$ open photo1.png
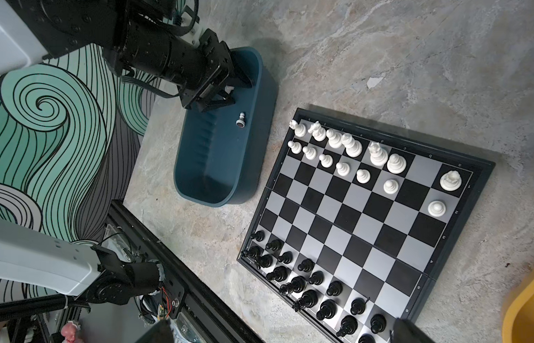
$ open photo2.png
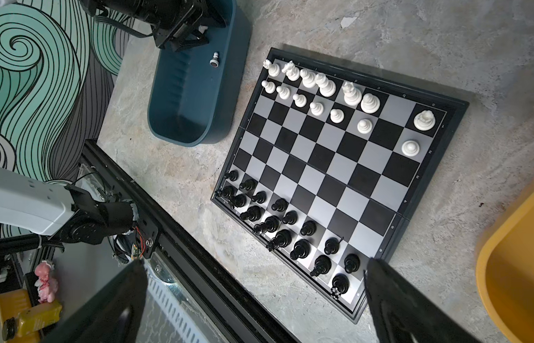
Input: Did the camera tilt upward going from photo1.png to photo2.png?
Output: no
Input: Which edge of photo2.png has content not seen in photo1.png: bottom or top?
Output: bottom
